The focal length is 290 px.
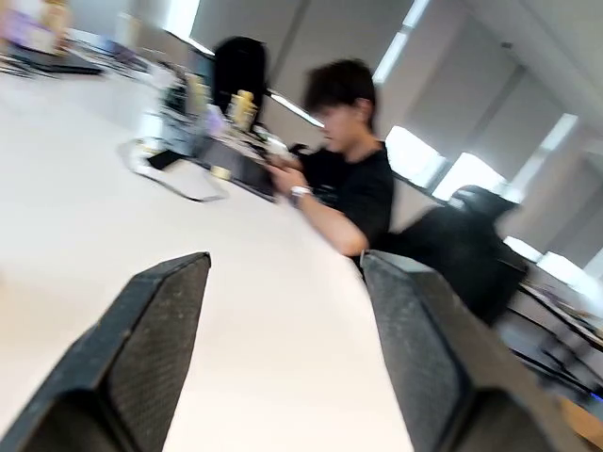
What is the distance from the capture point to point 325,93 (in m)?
0.835

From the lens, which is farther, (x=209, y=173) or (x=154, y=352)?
(x=209, y=173)

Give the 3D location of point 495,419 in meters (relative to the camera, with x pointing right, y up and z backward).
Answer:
(0.034, -0.031, -0.050)

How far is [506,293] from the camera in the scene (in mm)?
847

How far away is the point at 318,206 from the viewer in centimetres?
69.5

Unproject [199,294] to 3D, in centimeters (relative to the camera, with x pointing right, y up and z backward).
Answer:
(-3.1, -1.7, -9.2)

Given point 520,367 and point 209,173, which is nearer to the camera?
point 520,367

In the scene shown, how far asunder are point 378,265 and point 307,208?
62.2 cm

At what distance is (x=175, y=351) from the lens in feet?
0.245

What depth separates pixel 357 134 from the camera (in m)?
0.864

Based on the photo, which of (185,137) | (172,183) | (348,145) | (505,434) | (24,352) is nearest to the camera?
(505,434)

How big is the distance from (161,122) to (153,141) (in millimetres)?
118

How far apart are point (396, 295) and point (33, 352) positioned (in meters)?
0.219

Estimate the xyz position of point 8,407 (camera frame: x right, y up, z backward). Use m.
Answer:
(-0.153, -0.088, -0.146)

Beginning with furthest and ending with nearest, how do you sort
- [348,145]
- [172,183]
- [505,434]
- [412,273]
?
[348,145], [172,183], [412,273], [505,434]

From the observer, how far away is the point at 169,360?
0.234 feet

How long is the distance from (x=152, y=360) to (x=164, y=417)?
1.7 cm

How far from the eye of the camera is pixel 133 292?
0.066 metres

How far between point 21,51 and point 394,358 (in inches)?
32.03

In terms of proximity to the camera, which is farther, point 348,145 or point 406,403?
point 348,145

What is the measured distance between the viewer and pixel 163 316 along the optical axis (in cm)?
6.8

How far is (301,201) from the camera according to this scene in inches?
28.51

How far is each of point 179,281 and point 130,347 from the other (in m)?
0.022
